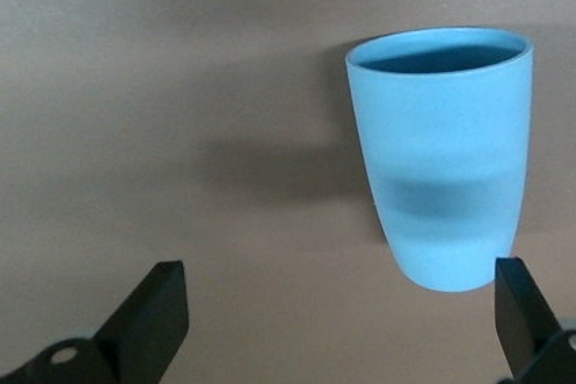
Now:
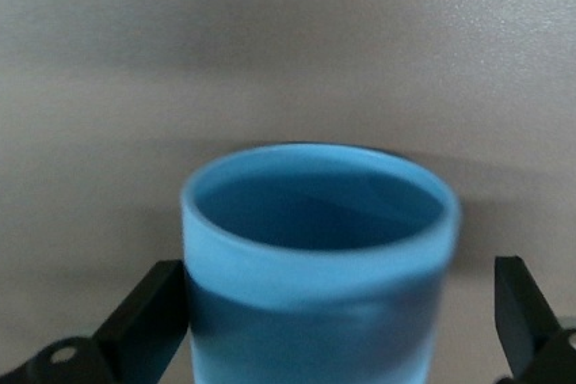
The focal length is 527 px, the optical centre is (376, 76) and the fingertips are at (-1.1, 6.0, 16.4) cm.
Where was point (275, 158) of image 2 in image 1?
[399, 40]
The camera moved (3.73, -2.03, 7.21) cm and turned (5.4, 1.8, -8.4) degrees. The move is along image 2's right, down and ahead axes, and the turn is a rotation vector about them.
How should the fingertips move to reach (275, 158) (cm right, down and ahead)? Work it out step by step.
Match in image 1: (399, 40)
Lens distortion: small
With the camera's turn undone = (399, 40) rotated by (-5.4, -1.8, 8.4) degrees = (384, 92)
Disparity in x = 384 - 275 = 109 px
Pixels from centre = 384 - 376 = 8 px
Depth = (focal length * move right - pixels from centre * move ahead) / disparity = (527 * 3.73 - 8 * 7.21) / 109 = (1965.71 - 57.68) / 109 = 1908.03 / 109 = 17.5 cm
Right of the camera = (x - centre x) * depth / focal length = (275 - 376) * 17.5 / 527 = -3.4 cm
Down from the camera = (y - centre y) * depth / focal length = (158 - 76) * 17.5 / 527 = 2.7 cm
Offset = (right, down, depth) - fingertips = (-3.4, 2.7, 17.5) - (-1.1, 6.0, 16.4) = (-2.3, -3.3, 1.1) cm
Would closing now pinch that exact spot? no
